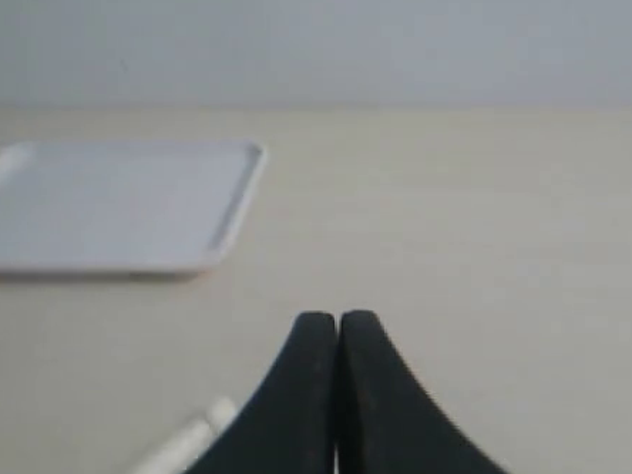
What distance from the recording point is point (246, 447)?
0.079 m

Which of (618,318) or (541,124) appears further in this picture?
(541,124)

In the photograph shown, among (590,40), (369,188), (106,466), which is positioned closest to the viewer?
(106,466)

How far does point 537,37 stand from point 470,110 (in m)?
0.092

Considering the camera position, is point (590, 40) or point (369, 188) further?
point (590, 40)

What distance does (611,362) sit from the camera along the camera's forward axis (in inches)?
15.57

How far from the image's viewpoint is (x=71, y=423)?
40.5 centimetres

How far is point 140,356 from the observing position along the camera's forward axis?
0.443 metres

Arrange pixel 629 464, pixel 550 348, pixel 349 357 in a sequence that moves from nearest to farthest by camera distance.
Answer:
pixel 349 357 → pixel 629 464 → pixel 550 348

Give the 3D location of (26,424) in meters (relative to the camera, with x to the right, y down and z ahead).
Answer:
(-0.160, 0.103, 0.408)

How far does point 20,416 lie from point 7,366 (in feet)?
0.153

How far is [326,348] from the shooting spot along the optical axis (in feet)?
0.337

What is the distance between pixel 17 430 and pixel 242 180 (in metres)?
0.272

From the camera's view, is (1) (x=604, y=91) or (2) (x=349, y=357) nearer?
(2) (x=349, y=357)

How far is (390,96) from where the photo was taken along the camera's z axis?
0.703m

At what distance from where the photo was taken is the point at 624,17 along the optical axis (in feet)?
2.015

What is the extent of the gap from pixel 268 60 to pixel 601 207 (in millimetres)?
359

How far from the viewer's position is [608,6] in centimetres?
61.1

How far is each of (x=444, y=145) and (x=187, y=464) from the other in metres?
0.368

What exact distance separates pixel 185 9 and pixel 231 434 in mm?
674

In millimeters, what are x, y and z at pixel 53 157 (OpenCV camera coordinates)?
(-252, -77, 680)

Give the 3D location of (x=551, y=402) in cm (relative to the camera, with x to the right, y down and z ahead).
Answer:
(12.4, 8.6, 37.8)

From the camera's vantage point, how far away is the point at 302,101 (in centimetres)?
72.8
